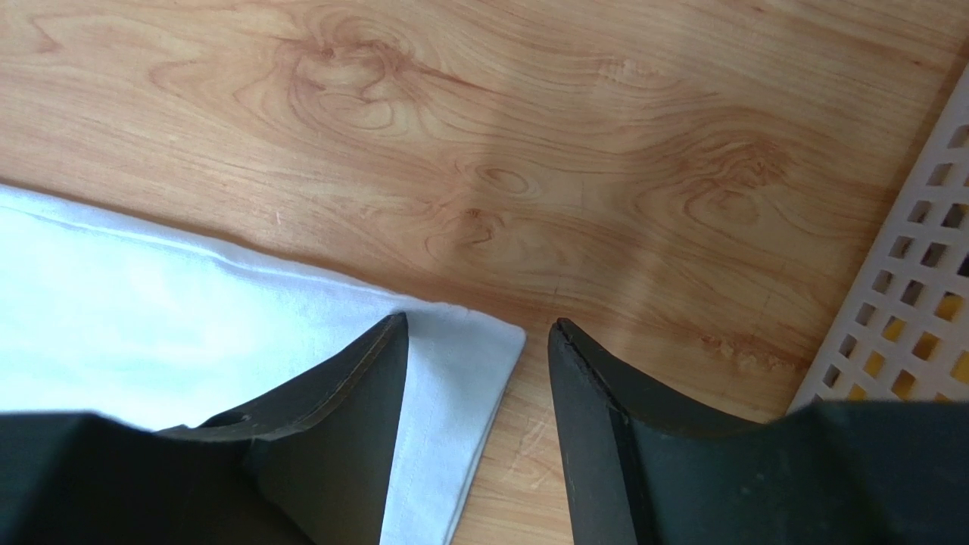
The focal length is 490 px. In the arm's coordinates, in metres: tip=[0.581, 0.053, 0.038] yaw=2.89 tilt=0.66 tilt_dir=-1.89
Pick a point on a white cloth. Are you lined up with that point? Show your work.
White cloth: pixel (163, 322)
Going straight down, the gripper lands at: (474, 313)
Gap right in the image ≈ -0.103 m
Gap up in the image ≈ -0.002 m
Image right, in the arm's axes = (cos(yaw), sin(yaw)) = (cos(2.89), sin(2.89)) = (-0.969, 0.249)
Image up, in the arm's axes = (-sin(yaw), cos(yaw)) = (-0.249, -0.969)
Move = gap right × image right + gap up × image up = -0.103 × (-0.969, 0.249) + (-0.002) × (-0.249, -0.969) = (0.100, -0.024) m
Target = tip + move = (0.581, 0.053) + (0.100, -0.024) = (0.681, 0.029) m
Length of the move = √(0.100² + (-0.024)²) = 0.103 m
Lined up (within 0.02 m)? 0.103 ≥ 0.02, so no
